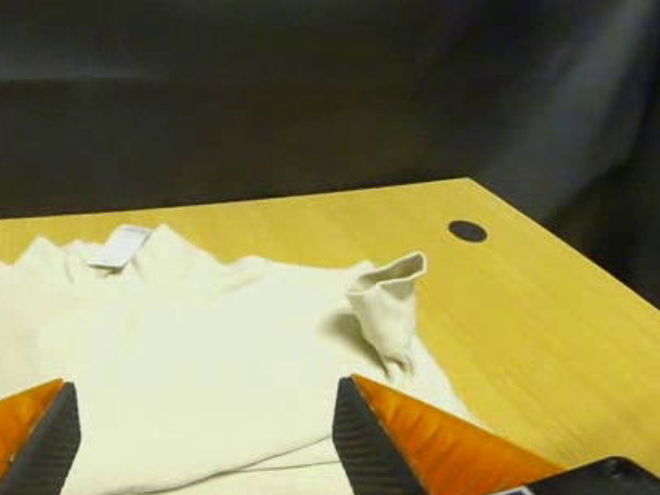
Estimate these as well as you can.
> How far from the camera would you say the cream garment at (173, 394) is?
That's 12.9 in.
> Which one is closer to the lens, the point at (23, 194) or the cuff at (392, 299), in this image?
Pretty sure it's the cuff at (392, 299).
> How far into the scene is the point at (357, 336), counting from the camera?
About 16.5 in.
